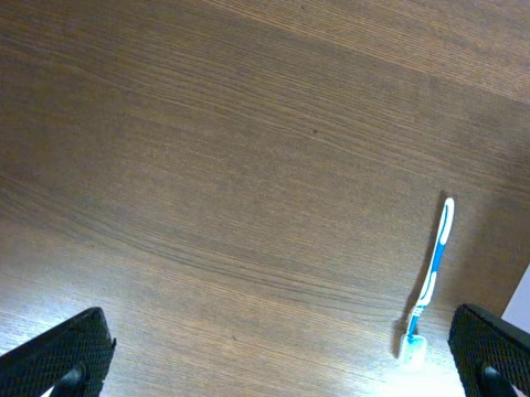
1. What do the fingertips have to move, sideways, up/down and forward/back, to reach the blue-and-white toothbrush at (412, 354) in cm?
13.9 cm right, then 25.1 cm down, then 20.3 cm forward
